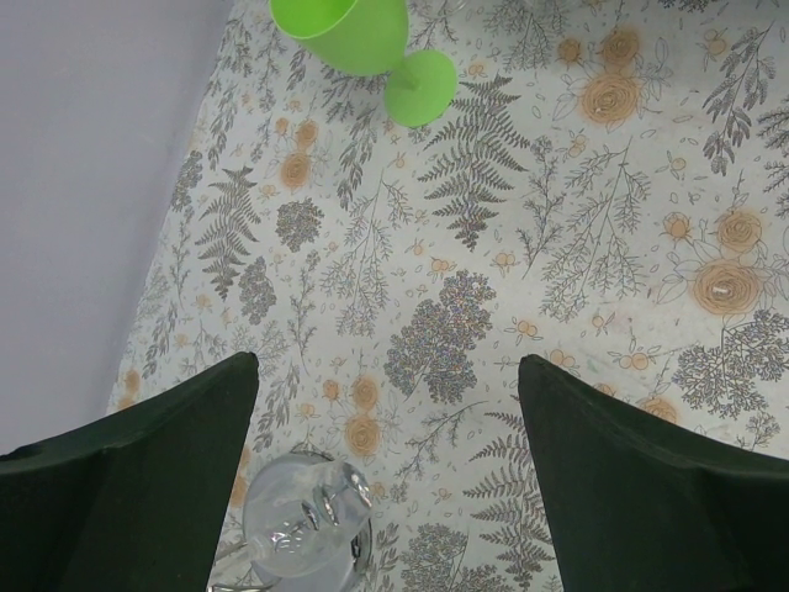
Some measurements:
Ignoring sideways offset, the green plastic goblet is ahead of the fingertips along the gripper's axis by 26.3cm.
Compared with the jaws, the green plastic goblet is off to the left.
